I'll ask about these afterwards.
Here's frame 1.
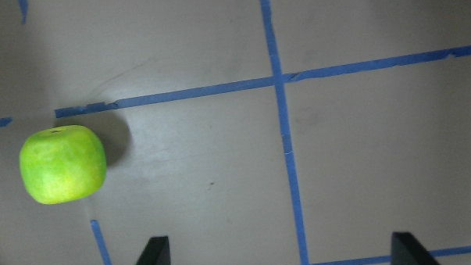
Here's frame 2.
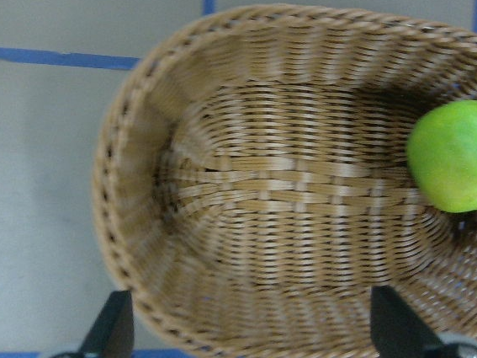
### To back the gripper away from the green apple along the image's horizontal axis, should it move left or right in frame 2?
Left

